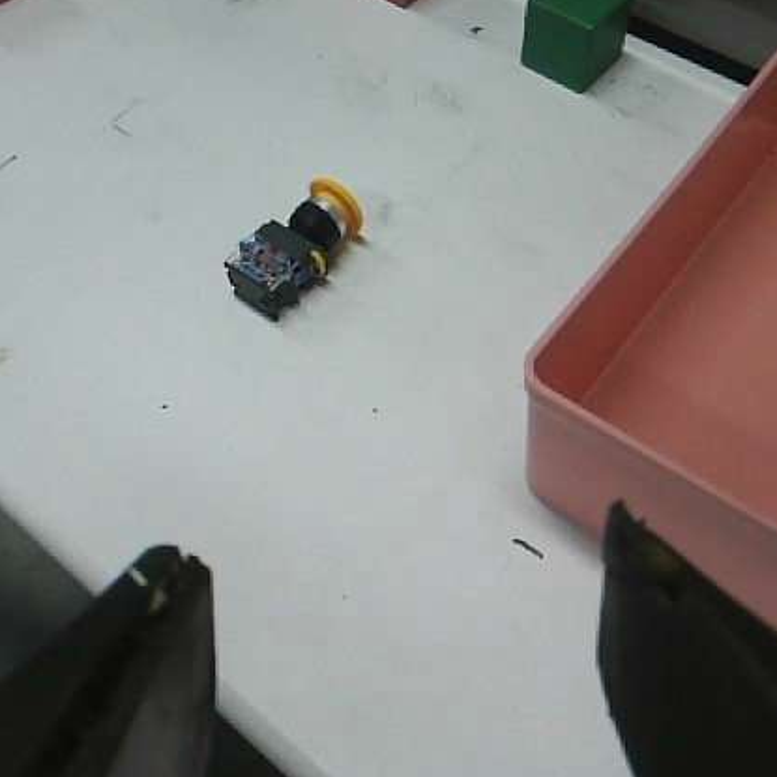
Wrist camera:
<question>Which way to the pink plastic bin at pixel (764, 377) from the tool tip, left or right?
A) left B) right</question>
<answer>B</answer>
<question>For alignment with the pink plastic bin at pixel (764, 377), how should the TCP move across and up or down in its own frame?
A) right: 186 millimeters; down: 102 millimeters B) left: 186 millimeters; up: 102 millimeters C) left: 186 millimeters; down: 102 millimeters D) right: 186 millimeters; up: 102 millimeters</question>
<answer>A</answer>
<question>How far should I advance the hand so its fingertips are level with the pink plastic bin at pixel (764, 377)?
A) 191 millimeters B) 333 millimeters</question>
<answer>B</answer>
